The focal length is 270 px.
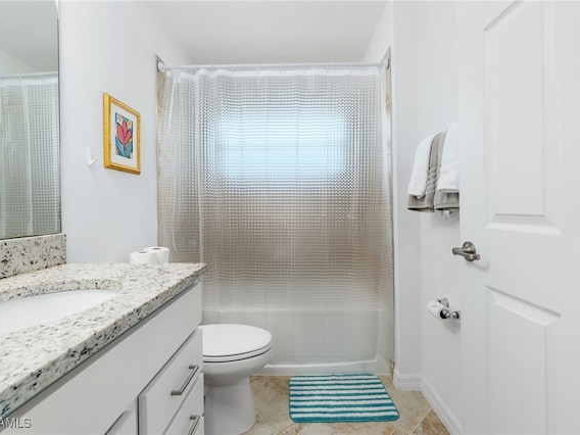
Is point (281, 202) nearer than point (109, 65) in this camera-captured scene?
No

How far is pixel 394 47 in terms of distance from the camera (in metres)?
1.61

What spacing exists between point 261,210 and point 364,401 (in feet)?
4.05

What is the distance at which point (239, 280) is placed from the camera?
177 centimetres

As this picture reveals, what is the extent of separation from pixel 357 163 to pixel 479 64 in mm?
880

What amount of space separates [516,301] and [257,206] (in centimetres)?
131

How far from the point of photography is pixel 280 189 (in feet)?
5.67

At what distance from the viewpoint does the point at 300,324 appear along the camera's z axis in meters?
1.79

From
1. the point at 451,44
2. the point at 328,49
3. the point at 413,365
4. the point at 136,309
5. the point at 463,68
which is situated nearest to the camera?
the point at 136,309

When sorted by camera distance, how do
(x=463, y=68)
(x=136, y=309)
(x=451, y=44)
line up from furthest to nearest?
(x=451, y=44), (x=463, y=68), (x=136, y=309)

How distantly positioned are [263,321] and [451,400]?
108 centimetres

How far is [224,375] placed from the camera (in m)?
1.24

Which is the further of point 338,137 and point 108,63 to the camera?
point 338,137

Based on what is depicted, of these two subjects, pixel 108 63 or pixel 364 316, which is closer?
pixel 108 63

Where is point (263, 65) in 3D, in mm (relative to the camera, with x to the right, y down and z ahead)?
(-165, -950, 1722)

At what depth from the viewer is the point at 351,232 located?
1.74 meters

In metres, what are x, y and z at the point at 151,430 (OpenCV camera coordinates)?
(-0.30, 0.47, 0.60)

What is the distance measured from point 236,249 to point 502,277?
1.35m

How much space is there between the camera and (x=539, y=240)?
0.68 metres

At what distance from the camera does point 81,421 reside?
1.36 ft

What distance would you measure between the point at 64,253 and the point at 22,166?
338 millimetres

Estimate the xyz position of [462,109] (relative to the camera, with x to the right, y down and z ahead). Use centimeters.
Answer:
(60, -37, 96)

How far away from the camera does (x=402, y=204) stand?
1651 mm
